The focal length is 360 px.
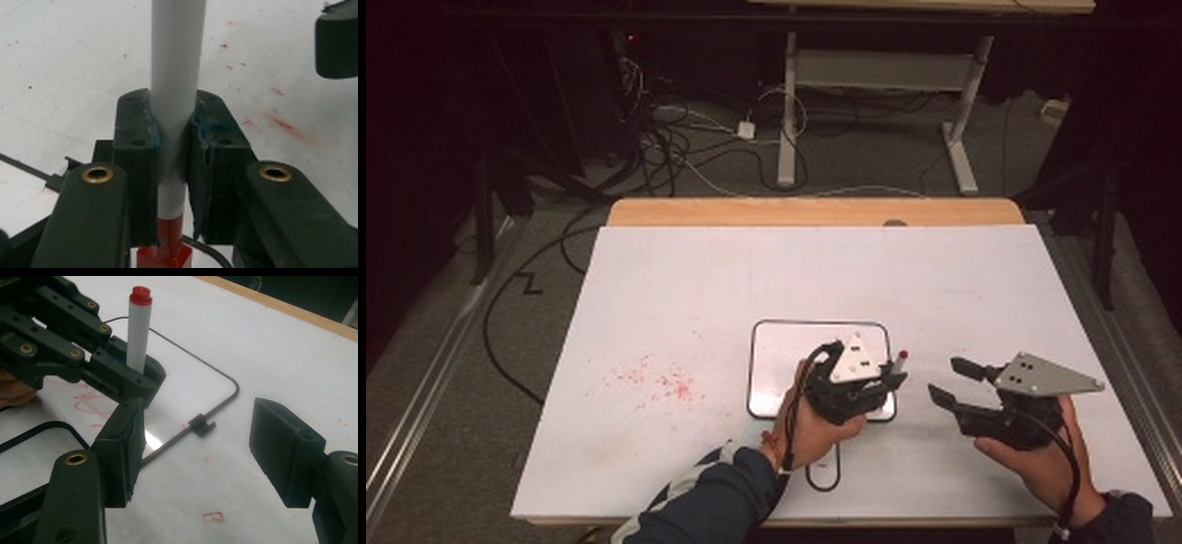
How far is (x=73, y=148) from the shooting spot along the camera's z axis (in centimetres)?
18.3

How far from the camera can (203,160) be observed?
0.270 feet

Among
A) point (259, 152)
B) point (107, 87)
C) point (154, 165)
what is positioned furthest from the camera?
point (107, 87)

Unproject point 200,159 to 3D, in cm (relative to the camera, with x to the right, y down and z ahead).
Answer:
(0.5, 0.6, 8.6)

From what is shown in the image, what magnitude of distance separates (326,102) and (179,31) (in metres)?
0.18

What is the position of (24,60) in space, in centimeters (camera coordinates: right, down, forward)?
(-10.4, -4.9, 23.5)

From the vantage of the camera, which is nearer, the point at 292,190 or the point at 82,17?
the point at 292,190

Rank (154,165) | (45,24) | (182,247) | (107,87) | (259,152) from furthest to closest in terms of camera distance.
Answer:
1. (45,24)
2. (107,87)
3. (259,152)
4. (182,247)
5. (154,165)

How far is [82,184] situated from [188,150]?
0.119 feet

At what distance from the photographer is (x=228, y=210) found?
8.3 centimetres

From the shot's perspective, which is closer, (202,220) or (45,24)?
(202,220)

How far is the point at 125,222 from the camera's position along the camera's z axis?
0.206 feet

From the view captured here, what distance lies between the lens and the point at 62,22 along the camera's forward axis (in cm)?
27.6

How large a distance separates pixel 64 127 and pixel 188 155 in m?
0.12

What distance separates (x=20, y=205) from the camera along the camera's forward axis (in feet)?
0.50

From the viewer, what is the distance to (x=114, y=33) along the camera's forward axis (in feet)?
0.88

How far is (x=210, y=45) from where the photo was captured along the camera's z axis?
10.57 inches

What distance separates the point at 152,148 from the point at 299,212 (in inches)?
1.26

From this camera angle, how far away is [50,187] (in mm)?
159

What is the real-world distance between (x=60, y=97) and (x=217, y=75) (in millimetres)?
101

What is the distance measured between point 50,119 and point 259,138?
116mm

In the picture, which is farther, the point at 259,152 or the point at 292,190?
the point at 259,152

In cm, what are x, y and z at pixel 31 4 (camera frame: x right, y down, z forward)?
(-12.4, -10.9, 29.4)
